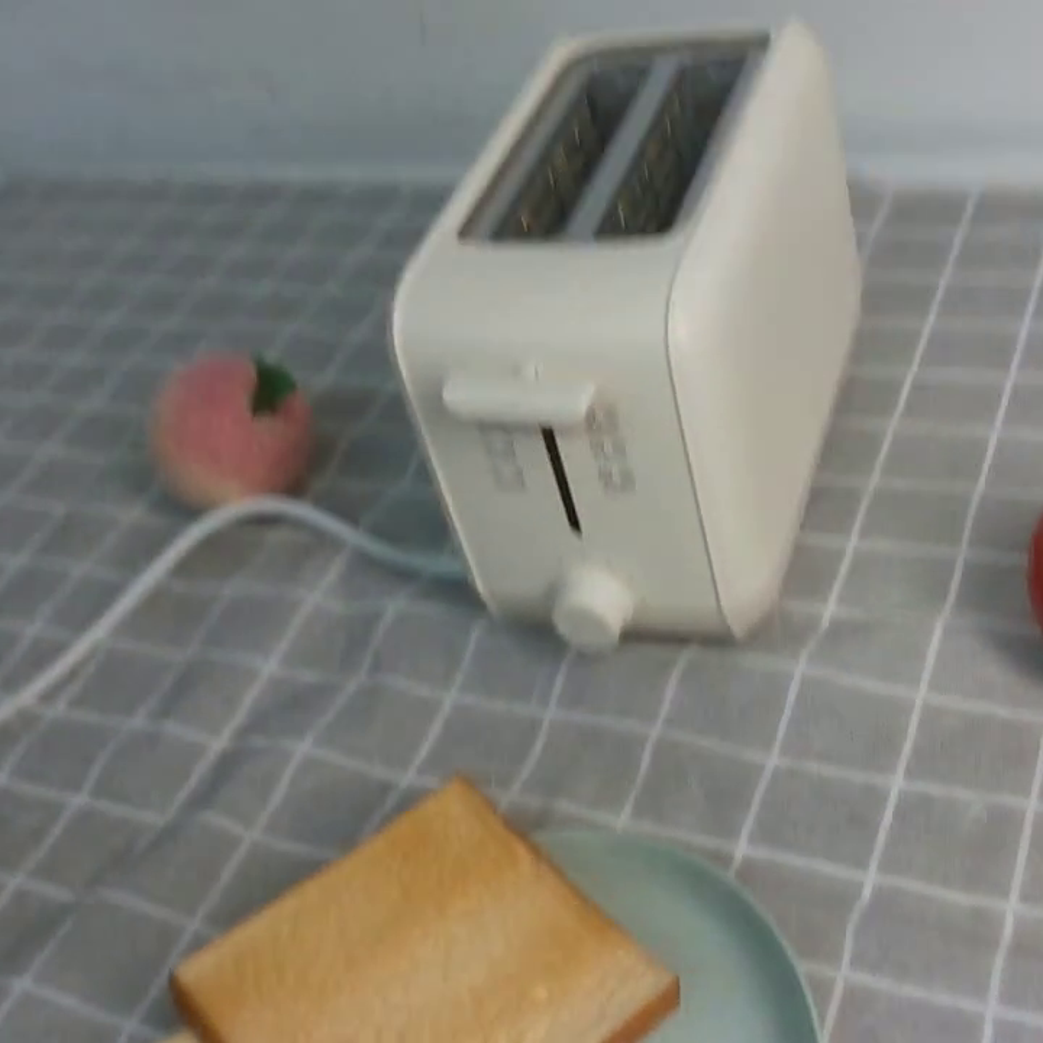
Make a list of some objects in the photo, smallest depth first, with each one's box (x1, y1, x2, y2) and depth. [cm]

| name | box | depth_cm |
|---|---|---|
| toasted bread slice | [171, 778, 679, 1043] | 42.7 |
| light green plate | [535, 829, 821, 1043] | 42.9 |
| white toaster | [391, 22, 862, 652] | 44.0 |
| pink peach | [151, 353, 311, 508] | 63.7 |

